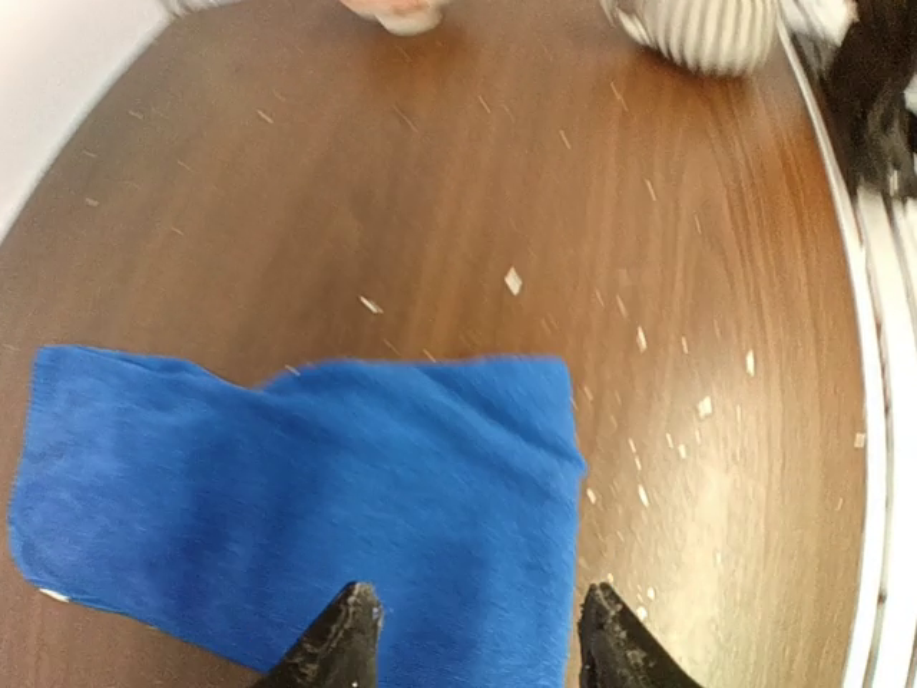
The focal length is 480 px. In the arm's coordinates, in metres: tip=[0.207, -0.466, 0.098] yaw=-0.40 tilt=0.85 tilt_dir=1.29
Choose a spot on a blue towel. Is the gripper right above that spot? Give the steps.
Blue towel: pixel (189, 502)
Where the gripper would land: (503, 588)
Offset right in the picture ≈ -0.147 m
Offset up in the picture ≈ 0.027 m
Picture right, in the arm's axes = (cos(yaw), sin(yaw)) = (cos(-0.40), sin(-0.40)) = (0.921, -0.389)
Picture up, in the arm's axes = (-sin(yaw), cos(yaw)) = (0.389, 0.921)
Move = offset right · picture right + offset up · picture up = -0.147 · (0.921, -0.389) + 0.027 · (0.389, 0.921) = (-0.125, 0.082) m
New position = tip + move = (0.207, -0.466) + (-0.125, 0.082) = (0.082, -0.384) m
Distance to move = √((-0.125)² + 0.082²) = 0.149 m
Lined up (within 0.02 m)? 0.149 ≥ 0.02, so no
